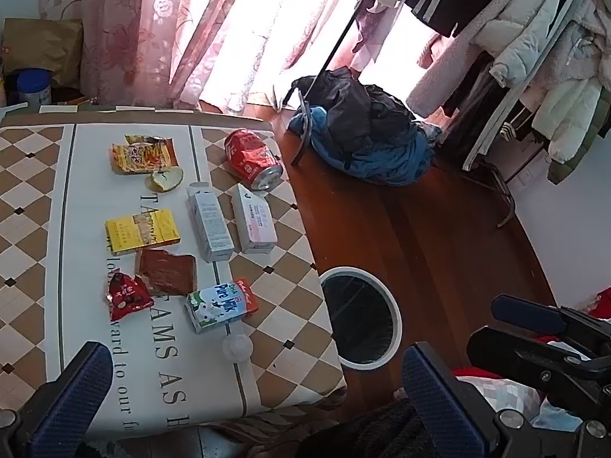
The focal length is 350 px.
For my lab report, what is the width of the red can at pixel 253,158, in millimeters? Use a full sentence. The width of the red can at pixel 253,158 is 77 mm.
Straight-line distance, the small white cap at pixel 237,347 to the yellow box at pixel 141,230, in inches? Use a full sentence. The straight-line distance between the small white cap at pixel 237,347 and the yellow box at pixel 141,230 is 8.5 in.
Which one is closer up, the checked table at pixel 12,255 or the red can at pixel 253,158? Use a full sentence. Weighing the checked table at pixel 12,255 against the red can at pixel 253,158 for camera distance, the nearer is the checked table.
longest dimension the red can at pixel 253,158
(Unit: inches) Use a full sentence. Along its longest axis, the red can at pixel 253,158 measures 4.9 in.
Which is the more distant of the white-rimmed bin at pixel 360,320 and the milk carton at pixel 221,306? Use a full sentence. Of the white-rimmed bin at pixel 360,320 and the milk carton at pixel 221,306, the one with the larger depth is the white-rimmed bin.
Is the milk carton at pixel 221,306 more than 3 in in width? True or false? false
